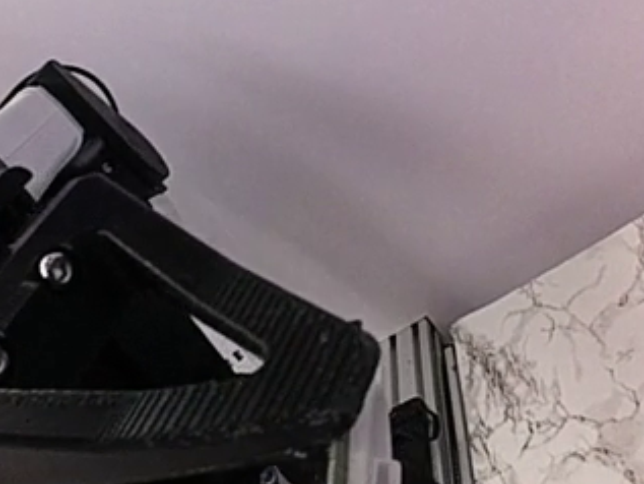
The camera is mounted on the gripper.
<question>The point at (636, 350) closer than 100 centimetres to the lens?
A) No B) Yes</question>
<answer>B</answer>
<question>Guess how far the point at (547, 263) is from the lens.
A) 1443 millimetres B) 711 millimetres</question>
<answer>B</answer>
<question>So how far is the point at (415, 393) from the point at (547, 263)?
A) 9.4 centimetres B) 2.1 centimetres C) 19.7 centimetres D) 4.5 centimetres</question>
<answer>C</answer>
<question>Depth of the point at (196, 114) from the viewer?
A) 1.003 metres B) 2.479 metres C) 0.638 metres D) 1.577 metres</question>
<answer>C</answer>
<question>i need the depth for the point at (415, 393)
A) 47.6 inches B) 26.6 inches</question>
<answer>B</answer>
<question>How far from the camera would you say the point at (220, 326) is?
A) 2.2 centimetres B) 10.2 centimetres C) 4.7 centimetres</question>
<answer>B</answer>
